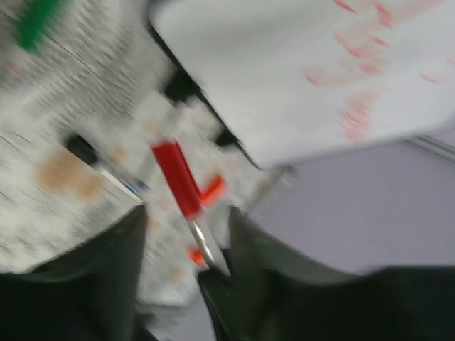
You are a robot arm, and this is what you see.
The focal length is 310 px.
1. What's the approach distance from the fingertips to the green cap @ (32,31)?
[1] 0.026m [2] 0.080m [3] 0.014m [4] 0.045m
[2]
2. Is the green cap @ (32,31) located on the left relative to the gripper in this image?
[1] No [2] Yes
[2]
